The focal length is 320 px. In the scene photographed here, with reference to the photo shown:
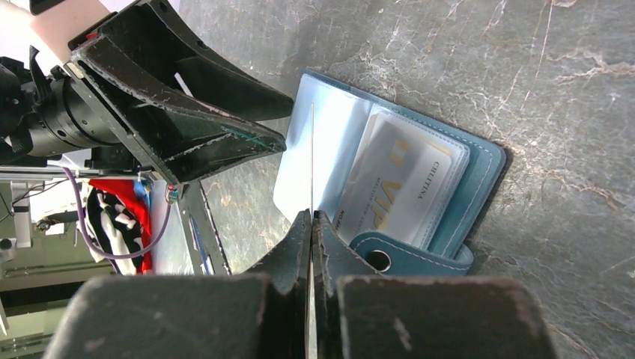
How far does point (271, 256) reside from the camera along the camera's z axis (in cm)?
9.2

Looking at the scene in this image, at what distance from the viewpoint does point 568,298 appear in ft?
0.341

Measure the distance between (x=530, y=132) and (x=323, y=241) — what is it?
0.083 metres

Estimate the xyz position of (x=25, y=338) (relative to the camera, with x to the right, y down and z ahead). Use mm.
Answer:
(-3457, 1878, 3829)

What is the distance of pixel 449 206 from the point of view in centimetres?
13.4

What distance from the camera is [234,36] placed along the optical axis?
0.376 meters

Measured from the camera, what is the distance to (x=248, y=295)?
0.106 ft

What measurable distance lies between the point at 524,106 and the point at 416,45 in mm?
62

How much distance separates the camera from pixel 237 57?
36.5 cm

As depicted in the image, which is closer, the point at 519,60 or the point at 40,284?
the point at 519,60

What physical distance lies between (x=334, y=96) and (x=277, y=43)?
0.382 feet

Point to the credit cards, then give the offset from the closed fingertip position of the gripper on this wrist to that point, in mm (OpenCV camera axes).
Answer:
(400, 183), offset (41, -15, 3)

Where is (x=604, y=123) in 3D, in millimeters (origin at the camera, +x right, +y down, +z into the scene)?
(87, -17, 97)

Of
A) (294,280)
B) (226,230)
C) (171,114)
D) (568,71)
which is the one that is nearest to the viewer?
(294,280)

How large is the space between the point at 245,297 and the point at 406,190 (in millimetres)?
127

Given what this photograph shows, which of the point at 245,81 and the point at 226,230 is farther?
the point at 226,230

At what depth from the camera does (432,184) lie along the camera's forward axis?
0.139 m

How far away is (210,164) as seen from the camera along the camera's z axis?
0.743 ft
